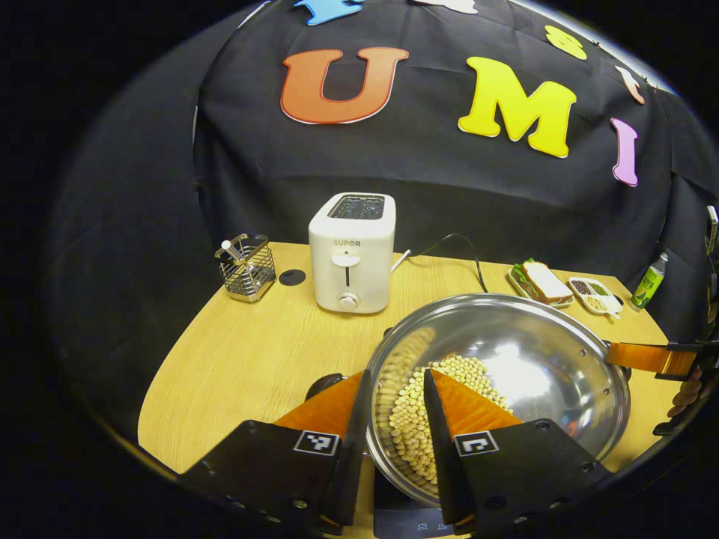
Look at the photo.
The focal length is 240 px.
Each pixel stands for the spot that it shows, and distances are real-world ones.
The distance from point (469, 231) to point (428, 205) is 5.5 in.
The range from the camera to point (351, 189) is 21.5 in.
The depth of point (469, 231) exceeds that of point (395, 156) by 3.1 in.
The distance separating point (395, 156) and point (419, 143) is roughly 2.7 in.
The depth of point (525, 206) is 20.1 in.
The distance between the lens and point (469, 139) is 17.7 in.
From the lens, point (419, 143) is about 18.7 in away.
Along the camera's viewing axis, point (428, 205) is 21.7 in out.
